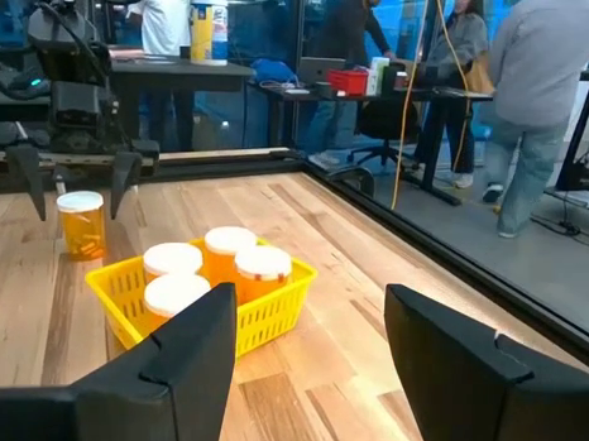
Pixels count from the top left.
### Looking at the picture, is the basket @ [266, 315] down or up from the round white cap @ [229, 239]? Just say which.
down

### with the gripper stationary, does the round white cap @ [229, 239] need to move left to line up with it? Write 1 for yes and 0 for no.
0

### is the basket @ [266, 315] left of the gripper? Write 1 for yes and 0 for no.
1

